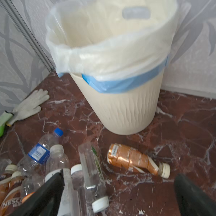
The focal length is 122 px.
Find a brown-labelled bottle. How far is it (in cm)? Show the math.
Pixel: (132, 159)
Edges: (107, 151), (170, 172)
Span in the image = sqrt((170 - 107)^2 + (172 - 151)^2) = 66 px
Actual span ≈ 16.7 cm
Distance from the camera = focal length * actual span / span in the image = 122 * 16.7 / 66 = 30.9 cm
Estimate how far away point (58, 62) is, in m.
0.207
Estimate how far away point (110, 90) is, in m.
0.210
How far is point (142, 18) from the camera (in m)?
0.340
